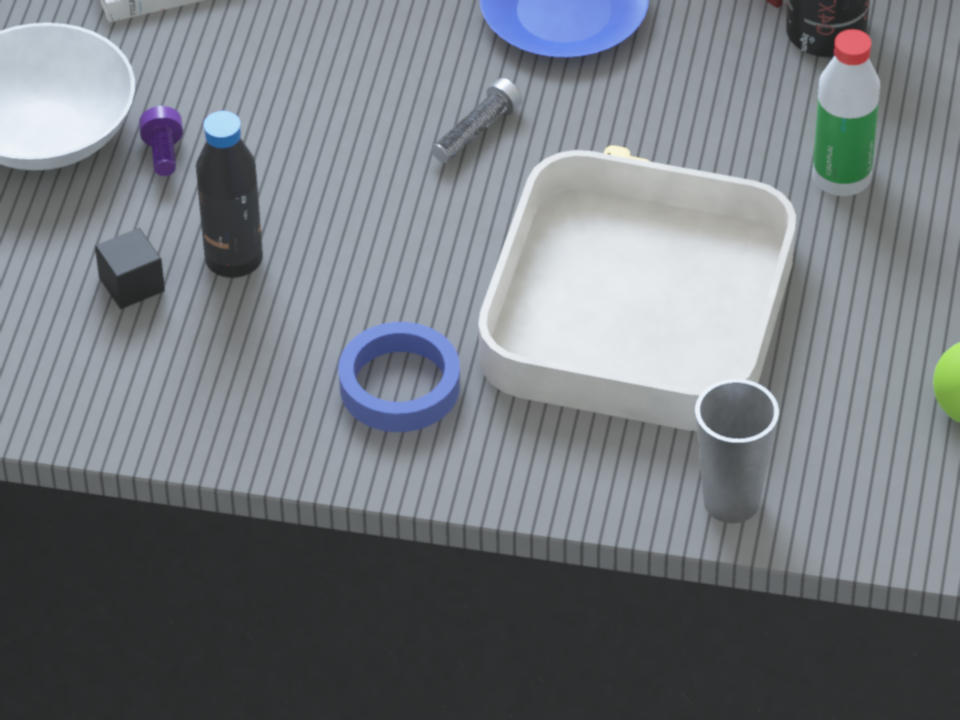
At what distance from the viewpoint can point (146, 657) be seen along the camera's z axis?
4043mm

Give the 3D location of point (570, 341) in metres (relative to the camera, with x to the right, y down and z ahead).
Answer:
(0.076, -0.016, 3.226)

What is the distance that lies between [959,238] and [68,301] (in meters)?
0.77

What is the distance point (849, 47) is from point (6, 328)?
749 millimetres

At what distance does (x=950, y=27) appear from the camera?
3.47 meters

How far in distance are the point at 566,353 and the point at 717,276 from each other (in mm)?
156

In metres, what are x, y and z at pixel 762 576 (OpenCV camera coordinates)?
(0.226, 0.173, 3.073)

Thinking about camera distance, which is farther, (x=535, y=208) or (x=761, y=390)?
(x=535, y=208)

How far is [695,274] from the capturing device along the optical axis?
10.742ft

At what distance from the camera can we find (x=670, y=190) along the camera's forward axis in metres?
3.31

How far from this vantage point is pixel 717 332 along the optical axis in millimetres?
3230

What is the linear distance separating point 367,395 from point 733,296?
333mm

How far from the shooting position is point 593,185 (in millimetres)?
3335

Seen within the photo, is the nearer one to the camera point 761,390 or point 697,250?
point 761,390

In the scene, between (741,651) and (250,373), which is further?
(741,651)

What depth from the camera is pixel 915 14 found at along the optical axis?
3485 mm

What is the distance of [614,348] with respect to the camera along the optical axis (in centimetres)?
322.0
